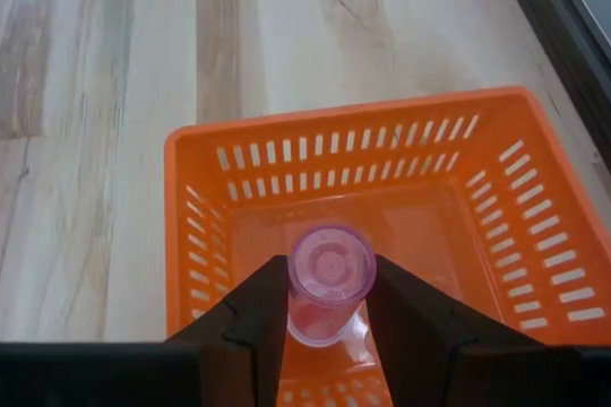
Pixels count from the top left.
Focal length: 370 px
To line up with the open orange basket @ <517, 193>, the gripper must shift right.
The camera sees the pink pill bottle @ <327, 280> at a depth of 9.4cm.
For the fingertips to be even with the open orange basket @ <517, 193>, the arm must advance 5.6cm.
